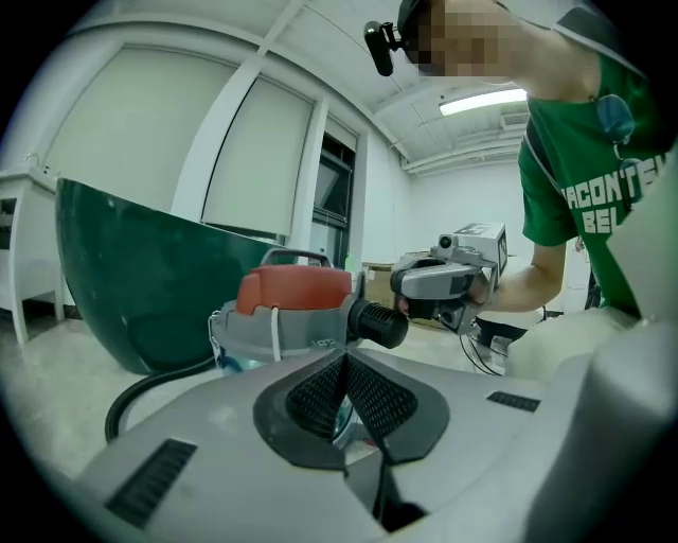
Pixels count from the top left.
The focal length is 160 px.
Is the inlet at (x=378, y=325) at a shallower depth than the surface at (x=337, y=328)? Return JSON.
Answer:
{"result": true}
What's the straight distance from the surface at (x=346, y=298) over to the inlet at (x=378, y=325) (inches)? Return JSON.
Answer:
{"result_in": 2.6}
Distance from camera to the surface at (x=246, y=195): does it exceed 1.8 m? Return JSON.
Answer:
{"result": false}
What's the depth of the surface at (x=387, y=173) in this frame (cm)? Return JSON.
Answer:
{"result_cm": 226.4}
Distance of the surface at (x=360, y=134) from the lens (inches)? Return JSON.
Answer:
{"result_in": 78.7}
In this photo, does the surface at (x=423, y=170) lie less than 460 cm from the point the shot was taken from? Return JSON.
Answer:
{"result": true}
